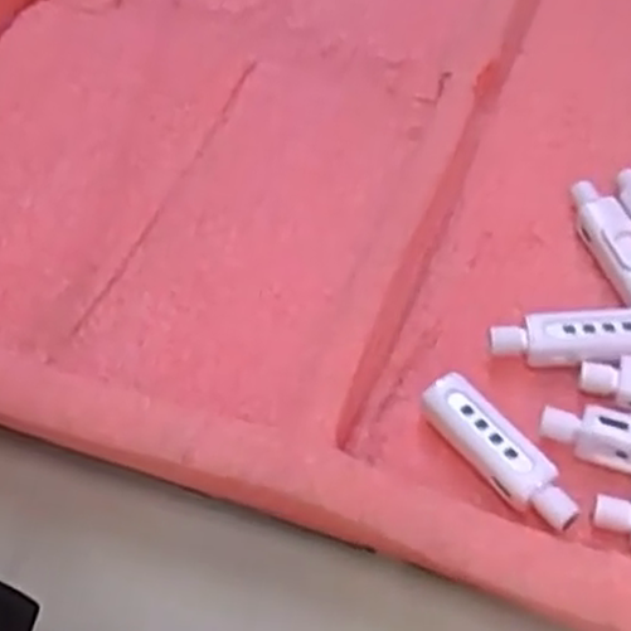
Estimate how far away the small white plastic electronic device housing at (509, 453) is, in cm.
27.7
